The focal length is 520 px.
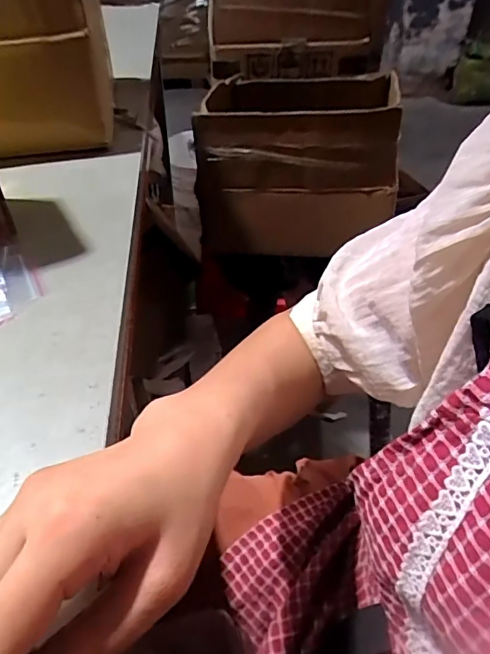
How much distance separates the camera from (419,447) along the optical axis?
0.871 feet

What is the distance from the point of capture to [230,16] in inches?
33.77

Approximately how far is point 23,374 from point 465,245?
294mm

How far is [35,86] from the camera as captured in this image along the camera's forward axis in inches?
25.11

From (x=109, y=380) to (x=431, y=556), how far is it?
0.735ft

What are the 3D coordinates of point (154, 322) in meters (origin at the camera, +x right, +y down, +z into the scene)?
(-0.232, -0.011, 1.323)

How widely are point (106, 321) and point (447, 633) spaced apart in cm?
29.6

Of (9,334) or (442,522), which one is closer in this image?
(442,522)

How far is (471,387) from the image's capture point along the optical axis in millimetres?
245

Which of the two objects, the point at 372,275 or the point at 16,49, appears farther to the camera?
the point at 16,49

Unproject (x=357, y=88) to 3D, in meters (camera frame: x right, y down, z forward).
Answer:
(0.196, -0.412, 0.898)

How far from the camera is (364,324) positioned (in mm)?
350

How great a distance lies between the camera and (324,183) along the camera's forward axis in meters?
0.78

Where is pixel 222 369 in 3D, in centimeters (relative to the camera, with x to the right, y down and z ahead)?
(-1.5, 2.8, 34.1)

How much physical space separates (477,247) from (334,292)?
0.407 feet

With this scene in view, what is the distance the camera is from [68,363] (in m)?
0.37

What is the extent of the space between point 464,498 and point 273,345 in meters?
0.17

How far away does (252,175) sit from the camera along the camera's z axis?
2.606 feet

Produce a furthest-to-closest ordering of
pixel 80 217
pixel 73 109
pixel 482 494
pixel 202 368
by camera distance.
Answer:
1. pixel 202 368
2. pixel 73 109
3. pixel 80 217
4. pixel 482 494

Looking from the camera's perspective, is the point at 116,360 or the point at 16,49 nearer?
the point at 116,360

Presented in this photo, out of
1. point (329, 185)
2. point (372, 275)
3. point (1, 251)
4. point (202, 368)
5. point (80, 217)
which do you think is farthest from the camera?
point (202, 368)

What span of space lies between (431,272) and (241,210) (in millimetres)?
605

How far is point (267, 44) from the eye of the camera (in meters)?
0.90
